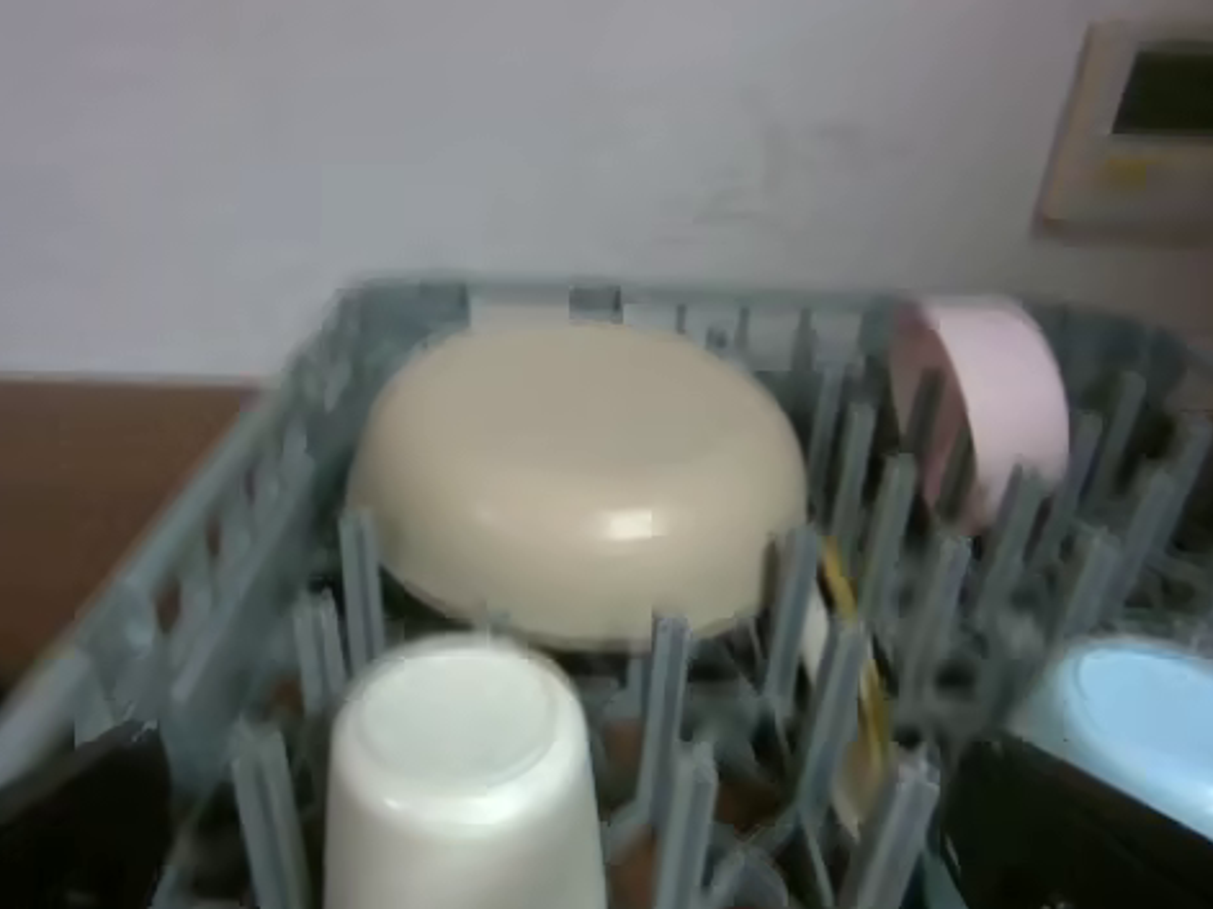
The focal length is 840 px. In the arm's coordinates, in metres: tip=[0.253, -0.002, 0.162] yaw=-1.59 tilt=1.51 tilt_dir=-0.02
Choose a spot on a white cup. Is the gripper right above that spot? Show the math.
White cup: pixel (459, 789)
Where the gripper would land: below the picture
Offset right in the picture ≈ -0.020 m
Offset up in the picture ≈ 0.053 m
Picture right, in the arm's axes = (cos(yaw), sin(yaw)) = (cos(-1.59), sin(-1.59)) = (-0.019, -1.000)
Picture up, in the arm's axes = (-sin(yaw), cos(yaw)) = (1.000, -0.019)
Move = offset right × picture right + offset up × picture up = -0.020 × (-0.019, -1.000) + 0.053 × (1.000, -0.019) = (0.053, 0.019) m
New position = tip + move = (0.253, -0.002) + (0.053, 0.019) = (0.306, 0.017) m
Length of the move = √(0.053² + 0.019²) = 0.056 m
Lined up (within 0.02 m)? 0.056 ≥ 0.02, so no
